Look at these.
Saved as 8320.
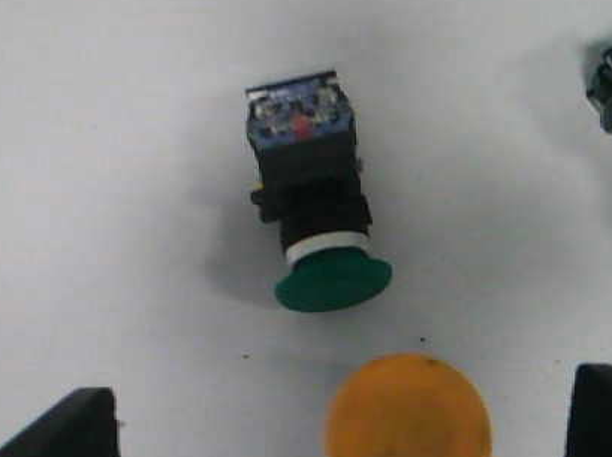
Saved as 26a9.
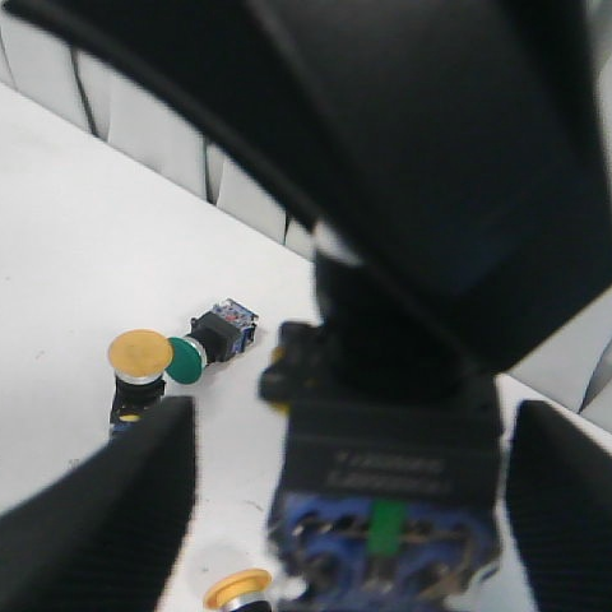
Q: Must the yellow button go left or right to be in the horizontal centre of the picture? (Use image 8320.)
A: left
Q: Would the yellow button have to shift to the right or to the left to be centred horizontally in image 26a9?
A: right
